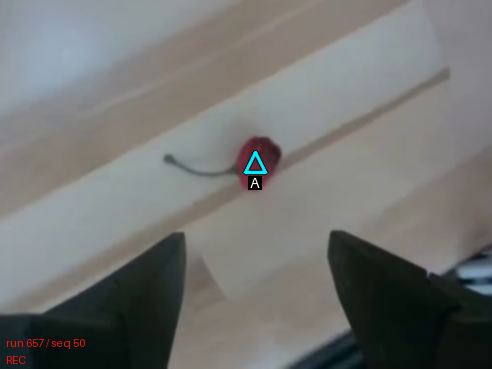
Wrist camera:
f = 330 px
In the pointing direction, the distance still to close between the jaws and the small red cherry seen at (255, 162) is 4.4cm.
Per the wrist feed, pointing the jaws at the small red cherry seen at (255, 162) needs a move up.
